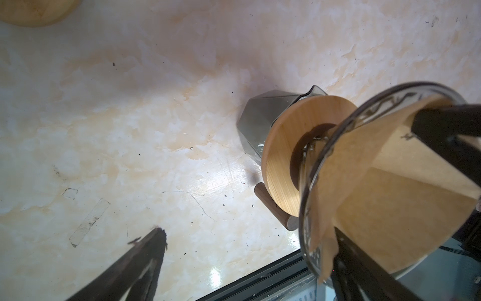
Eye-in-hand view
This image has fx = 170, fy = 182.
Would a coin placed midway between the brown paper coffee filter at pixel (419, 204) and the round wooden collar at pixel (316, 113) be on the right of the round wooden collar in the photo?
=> Yes.
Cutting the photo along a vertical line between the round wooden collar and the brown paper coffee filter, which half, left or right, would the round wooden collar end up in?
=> Left.
